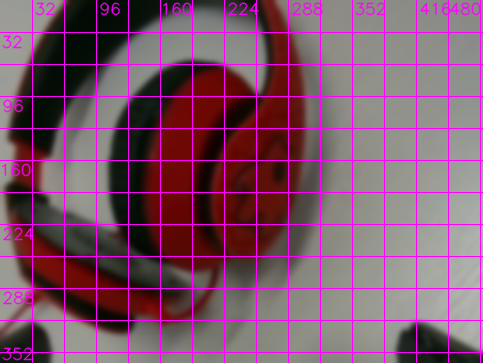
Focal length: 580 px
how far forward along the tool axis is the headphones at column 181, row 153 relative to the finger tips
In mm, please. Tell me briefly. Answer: That'd be 85 millimeters.
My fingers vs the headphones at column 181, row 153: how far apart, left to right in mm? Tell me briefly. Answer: My estimate is 15 millimeters left.
